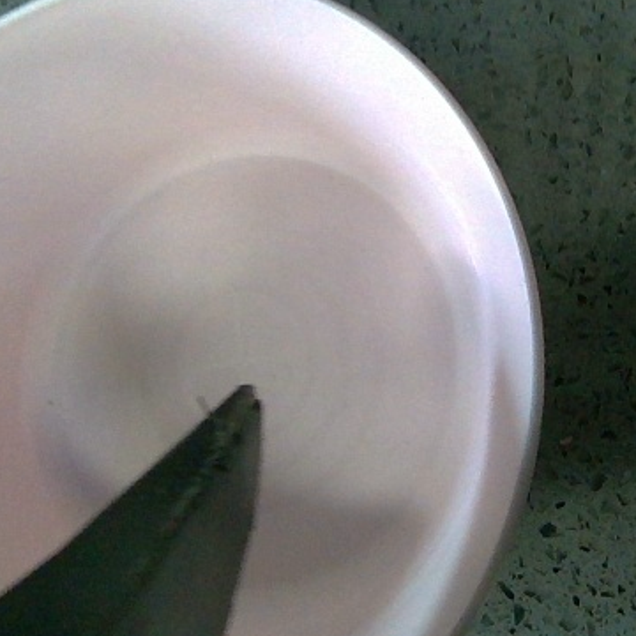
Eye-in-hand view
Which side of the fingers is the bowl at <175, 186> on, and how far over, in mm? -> Should be 59mm to the left.
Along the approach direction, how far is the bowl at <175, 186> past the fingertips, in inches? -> 2.3in along the approach axis.
